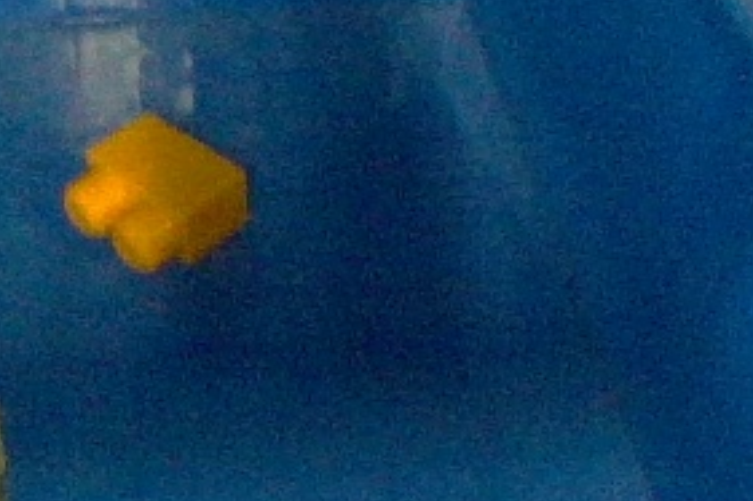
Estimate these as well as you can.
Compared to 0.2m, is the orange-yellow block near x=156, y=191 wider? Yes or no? no
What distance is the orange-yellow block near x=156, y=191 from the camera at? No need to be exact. The estimated depth of the orange-yellow block near x=156, y=191 from the camera is 0.45m.
